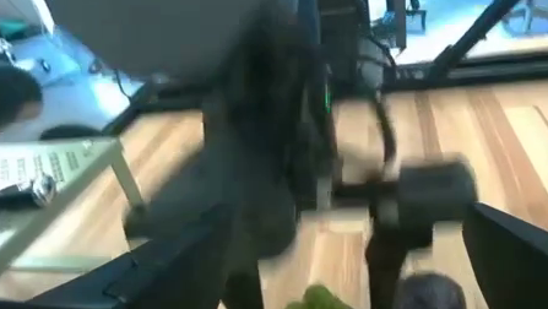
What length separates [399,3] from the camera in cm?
200.7

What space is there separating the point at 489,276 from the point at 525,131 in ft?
1.46

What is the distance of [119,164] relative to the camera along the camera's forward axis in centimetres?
34.0

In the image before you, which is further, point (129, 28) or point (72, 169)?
point (72, 169)

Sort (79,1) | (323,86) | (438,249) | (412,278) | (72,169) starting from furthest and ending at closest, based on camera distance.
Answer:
(438,249) → (72,169) → (412,278) → (323,86) → (79,1)

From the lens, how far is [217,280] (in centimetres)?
9.4

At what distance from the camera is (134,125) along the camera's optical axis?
0.71 metres

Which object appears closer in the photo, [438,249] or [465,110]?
[438,249]

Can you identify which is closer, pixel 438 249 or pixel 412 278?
pixel 412 278

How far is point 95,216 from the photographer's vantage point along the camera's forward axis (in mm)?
504

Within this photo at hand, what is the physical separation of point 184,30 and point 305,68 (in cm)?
7.5

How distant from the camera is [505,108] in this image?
0.50 m

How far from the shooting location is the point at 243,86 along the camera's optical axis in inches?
6.61

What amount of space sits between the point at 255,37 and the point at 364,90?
501 millimetres

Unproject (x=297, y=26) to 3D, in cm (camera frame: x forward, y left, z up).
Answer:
(16.3, -1.0, 5.3)

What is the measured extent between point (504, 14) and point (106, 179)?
0.60 metres

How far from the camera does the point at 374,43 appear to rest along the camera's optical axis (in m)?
0.63

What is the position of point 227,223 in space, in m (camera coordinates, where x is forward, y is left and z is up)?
(0.099, 0.011, -0.017)

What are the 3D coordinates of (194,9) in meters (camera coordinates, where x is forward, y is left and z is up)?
(0.111, 0.021, 0.040)

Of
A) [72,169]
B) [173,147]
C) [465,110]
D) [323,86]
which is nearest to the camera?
[323,86]

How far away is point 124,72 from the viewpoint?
11.9 centimetres

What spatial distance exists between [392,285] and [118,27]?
163 mm

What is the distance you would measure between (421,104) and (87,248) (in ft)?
1.52
